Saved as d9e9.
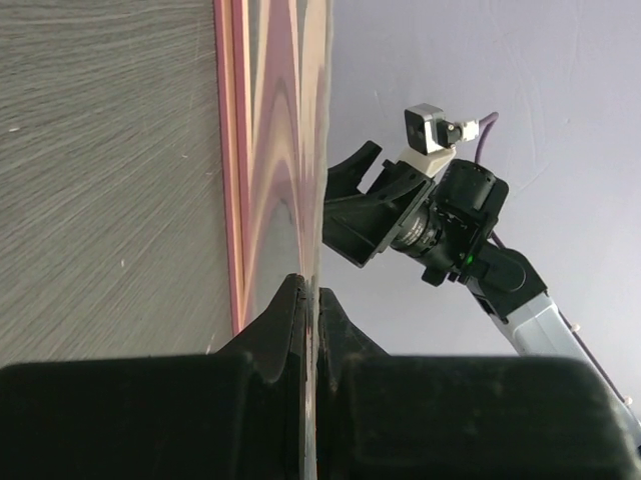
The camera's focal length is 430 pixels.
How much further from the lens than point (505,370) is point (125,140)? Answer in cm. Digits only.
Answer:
18.5
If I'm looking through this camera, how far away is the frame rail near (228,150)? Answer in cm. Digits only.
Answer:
36.4
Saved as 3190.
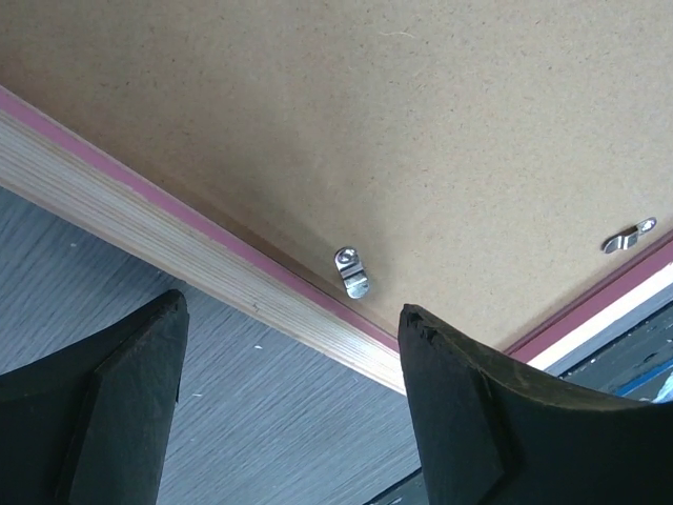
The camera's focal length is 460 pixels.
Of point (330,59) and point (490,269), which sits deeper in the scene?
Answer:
point (490,269)
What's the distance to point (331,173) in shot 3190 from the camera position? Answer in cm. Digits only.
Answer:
13.5
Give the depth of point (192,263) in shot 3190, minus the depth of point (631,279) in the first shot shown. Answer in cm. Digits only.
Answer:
-54.0
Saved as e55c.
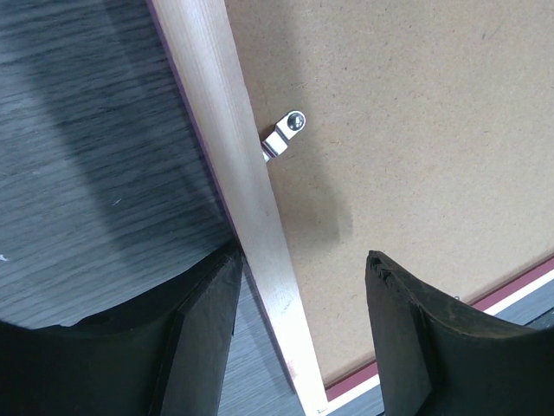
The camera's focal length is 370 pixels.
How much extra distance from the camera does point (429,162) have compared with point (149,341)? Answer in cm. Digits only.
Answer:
9.6
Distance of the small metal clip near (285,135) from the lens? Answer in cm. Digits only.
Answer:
12.7
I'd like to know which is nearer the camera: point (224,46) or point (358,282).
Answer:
point (224,46)
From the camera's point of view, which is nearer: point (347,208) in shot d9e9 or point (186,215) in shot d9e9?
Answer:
point (186,215) in shot d9e9
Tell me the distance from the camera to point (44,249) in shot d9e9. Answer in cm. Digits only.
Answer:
16.8
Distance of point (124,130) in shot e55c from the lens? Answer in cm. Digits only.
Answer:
11.2
